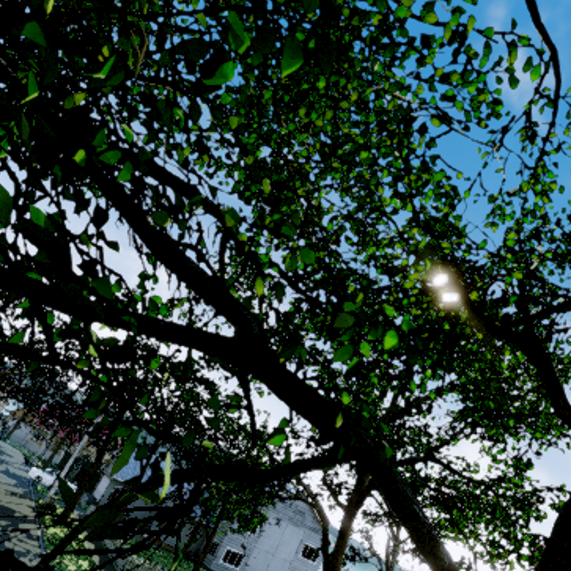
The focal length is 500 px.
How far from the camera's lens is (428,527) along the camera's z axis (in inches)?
165

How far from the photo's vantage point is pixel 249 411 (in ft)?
7.46

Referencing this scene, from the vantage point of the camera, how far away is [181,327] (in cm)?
335

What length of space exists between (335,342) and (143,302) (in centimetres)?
684

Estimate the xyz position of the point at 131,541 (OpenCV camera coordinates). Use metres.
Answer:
(-11.78, 19.79, 36.67)

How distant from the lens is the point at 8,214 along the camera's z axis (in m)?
1.39

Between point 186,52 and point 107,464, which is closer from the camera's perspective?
point 186,52

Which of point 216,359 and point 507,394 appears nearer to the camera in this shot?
point 216,359

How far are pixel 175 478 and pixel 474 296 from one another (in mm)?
6343

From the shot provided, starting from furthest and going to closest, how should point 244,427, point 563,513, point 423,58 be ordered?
point 244,427
point 423,58
point 563,513

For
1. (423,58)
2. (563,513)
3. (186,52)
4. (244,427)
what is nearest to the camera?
(186,52)

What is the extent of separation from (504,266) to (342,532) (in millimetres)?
15256

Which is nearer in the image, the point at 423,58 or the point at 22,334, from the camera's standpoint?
the point at 22,334

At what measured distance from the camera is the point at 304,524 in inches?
1697

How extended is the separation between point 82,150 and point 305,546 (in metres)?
46.6

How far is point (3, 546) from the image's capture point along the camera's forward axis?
22.3m

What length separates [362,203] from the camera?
8.00m

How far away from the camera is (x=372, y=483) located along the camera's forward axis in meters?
17.5

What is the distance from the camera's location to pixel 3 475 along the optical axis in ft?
139

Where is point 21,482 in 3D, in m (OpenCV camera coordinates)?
(-22.95, 17.45, 43.32)

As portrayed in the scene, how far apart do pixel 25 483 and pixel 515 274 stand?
159 feet

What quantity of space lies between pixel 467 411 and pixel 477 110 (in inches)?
212

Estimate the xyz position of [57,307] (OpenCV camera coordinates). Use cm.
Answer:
(-126, 15, 292)
